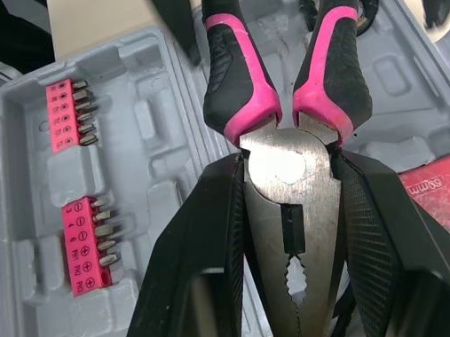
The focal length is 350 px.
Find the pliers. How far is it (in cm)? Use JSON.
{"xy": [292, 192], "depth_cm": 8.2}
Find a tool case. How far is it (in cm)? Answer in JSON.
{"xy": [150, 154], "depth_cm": 19.6}
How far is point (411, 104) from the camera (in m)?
0.18
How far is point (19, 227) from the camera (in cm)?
18.7
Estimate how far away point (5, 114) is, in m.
0.21
